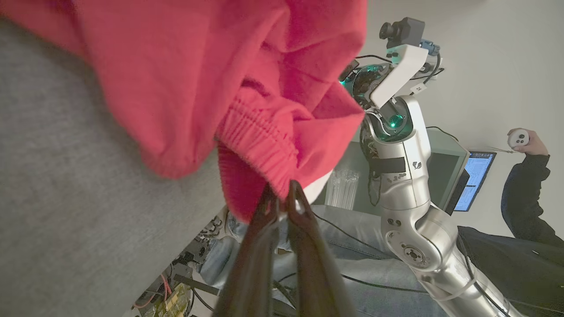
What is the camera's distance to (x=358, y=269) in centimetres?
61.9

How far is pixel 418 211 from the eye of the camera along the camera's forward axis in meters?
0.29

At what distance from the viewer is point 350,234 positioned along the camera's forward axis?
735 mm

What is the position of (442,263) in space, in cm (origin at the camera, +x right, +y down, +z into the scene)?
(21.9, 13.0, 28.5)

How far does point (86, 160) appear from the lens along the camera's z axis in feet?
0.27

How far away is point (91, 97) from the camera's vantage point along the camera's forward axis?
0.263ft

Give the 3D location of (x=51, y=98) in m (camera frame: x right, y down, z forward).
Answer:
(-0.077, -0.024, 0.068)

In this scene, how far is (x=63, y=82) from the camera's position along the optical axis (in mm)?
71

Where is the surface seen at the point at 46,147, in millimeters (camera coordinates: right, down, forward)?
(-81, -7, 70)

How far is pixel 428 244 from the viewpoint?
0.28 m

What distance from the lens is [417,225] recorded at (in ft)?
0.97

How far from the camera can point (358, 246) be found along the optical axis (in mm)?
714
